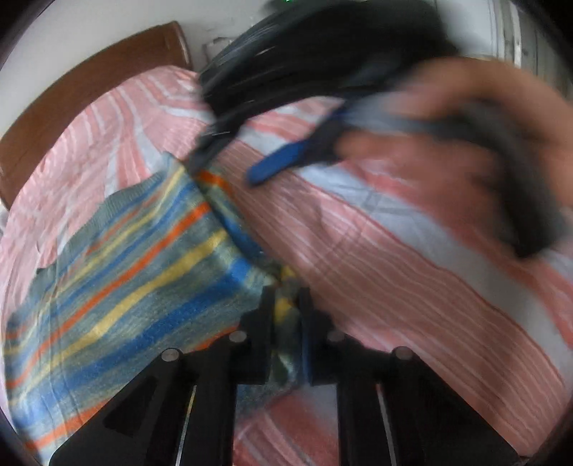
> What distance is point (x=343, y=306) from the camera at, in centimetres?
10.2 centimetres
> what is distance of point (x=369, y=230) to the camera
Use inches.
5.1 inches
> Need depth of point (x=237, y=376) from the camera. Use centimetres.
6.6 centimetres
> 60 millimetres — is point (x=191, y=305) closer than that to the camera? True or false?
false
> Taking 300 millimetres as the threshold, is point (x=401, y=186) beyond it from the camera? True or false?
false
